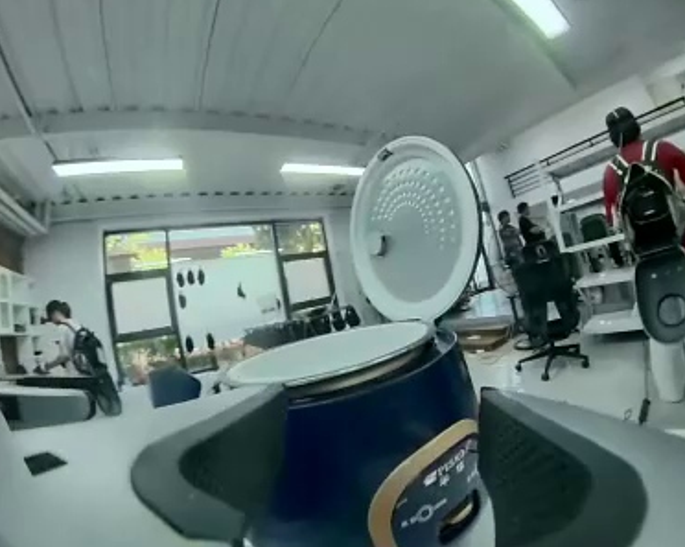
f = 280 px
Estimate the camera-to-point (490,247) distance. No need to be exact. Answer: Roughly 6.3 meters
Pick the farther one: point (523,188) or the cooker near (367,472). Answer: Point (523,188)
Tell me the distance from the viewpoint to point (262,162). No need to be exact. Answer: Roughly 3.2 meters
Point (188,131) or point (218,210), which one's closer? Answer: Point (188,131)
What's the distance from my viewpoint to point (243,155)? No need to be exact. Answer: Roughly 2.9 meters
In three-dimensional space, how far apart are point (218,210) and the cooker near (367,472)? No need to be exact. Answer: Roughly 4.3 meters
